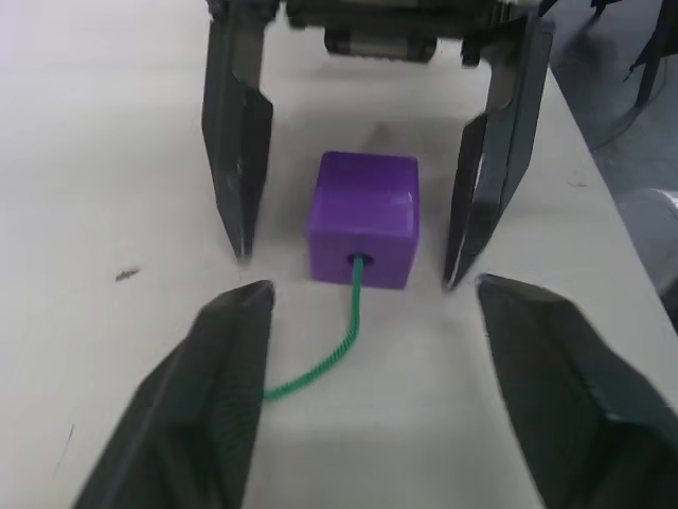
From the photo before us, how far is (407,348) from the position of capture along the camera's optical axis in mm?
111

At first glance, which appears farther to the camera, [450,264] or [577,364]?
[450,264]

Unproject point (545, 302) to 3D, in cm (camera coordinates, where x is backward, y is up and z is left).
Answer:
(-7.4, -0.9, -3.7)

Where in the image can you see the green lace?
[331, 360]

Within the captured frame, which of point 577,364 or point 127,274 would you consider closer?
point 577,364

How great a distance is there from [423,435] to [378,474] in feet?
0.04

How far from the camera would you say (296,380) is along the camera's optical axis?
0.10m

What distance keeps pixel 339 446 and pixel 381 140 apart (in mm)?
105

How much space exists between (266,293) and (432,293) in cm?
5.5

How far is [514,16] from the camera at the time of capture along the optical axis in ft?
0.35

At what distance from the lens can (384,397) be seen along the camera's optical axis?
10.2 cm

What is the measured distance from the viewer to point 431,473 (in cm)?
8.9

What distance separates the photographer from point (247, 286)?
88 millimetres

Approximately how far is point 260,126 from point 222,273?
0.04 meters

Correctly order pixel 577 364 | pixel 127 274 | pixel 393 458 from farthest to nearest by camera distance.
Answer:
pixel 127 274 → pixel 393 458 → pixel 577 364

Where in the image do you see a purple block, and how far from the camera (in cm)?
(366, 218), 10.8 cm

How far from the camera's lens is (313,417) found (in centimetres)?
10.0

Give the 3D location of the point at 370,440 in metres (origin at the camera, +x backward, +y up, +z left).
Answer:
(-0.096, -0.043, -0.007)

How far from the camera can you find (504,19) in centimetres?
10.8
